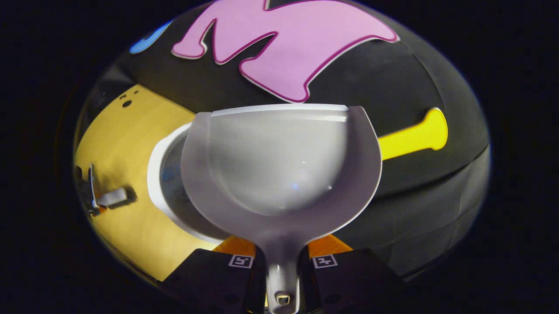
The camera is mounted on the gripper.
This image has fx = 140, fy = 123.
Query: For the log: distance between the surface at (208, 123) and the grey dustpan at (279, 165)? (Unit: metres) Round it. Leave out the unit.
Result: 0.10
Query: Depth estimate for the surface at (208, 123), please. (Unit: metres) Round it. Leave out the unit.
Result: 0.14
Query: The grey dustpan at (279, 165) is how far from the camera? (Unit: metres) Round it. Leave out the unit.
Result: 0.14
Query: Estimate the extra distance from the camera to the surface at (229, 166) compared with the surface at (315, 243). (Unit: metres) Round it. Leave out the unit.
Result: 0.05
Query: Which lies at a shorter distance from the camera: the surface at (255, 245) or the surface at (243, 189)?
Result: surface at (255, 245)
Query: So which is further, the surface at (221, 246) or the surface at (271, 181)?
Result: surface at (271, 181)
